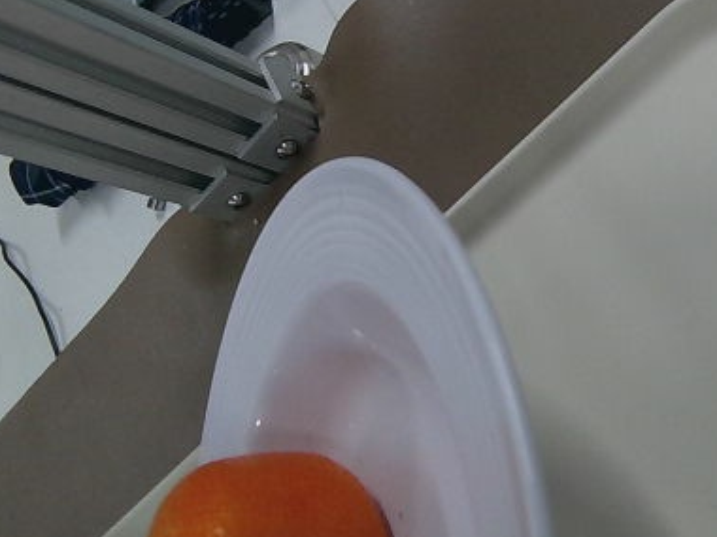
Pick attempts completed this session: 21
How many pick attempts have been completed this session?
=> 21 pick attempts have been completed this session.
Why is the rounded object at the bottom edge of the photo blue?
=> The rounded object at the bottom edge is orange, not blue.
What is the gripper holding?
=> Can't tell; no gripper fingers are visible
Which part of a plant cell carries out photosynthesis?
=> The chloroplast
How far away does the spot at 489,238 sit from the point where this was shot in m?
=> 0.293 m
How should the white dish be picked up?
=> Grip its rim gently and keep it steady
